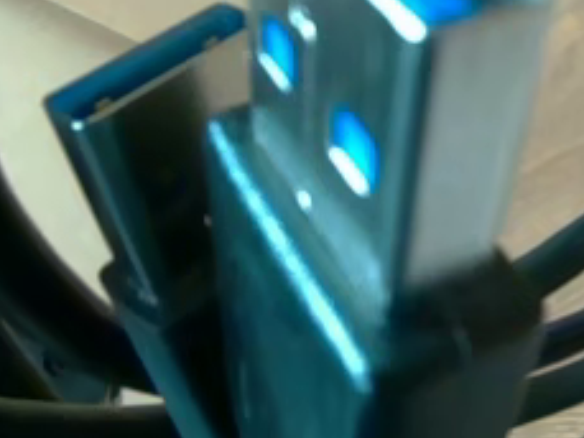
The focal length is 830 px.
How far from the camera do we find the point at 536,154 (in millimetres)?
741

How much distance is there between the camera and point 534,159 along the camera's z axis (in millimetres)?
742

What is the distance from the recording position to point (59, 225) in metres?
1.036

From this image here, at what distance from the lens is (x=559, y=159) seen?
0.703 meters

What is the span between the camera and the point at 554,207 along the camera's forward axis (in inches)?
27.11

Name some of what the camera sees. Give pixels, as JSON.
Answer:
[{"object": "USB plug", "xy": [388, 85]}]

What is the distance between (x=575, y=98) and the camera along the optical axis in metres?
0.714
